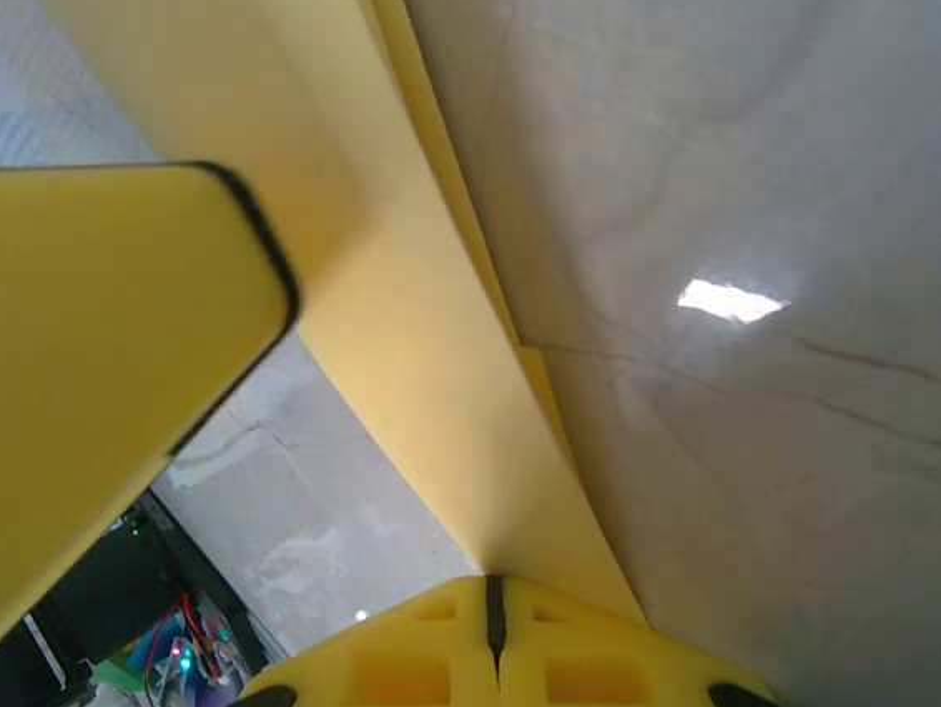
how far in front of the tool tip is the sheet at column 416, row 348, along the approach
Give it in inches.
0.3 in
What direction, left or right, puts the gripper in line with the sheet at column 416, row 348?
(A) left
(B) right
(A)
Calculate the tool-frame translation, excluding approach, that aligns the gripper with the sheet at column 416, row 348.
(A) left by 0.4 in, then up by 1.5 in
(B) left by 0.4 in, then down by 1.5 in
(A)
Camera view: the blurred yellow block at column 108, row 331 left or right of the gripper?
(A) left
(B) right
(A)
